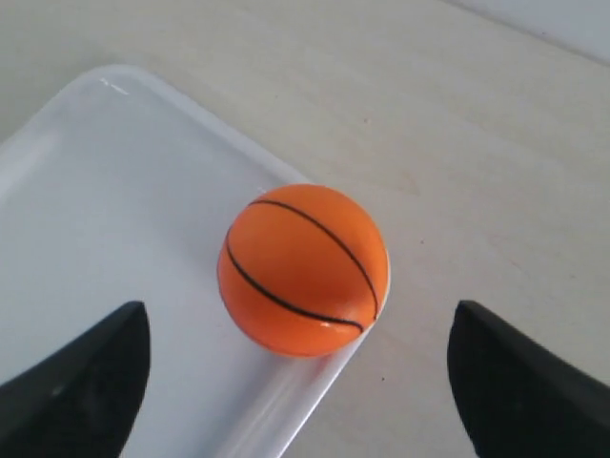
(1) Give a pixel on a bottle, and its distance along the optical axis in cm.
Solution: No bottle in view.
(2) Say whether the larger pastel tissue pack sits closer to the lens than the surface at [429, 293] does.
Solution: Not in the image.
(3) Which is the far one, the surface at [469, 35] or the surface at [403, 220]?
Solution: The surface at [469, 35].
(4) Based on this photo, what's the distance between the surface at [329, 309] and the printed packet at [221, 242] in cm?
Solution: No printed packet in this image.
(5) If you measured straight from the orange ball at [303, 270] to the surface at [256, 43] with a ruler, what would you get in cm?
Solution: 16.8 centimeters.
